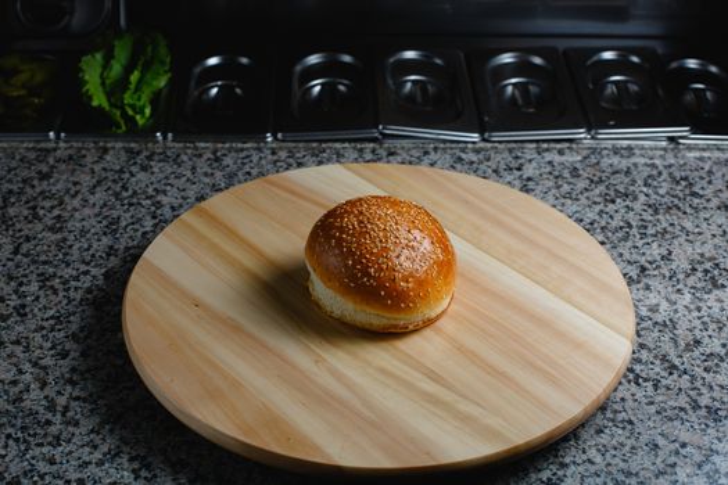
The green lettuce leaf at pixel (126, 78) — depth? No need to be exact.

1.3 metres

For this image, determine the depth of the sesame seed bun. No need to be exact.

1.0 metres

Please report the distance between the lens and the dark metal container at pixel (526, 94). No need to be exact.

1.4 metres

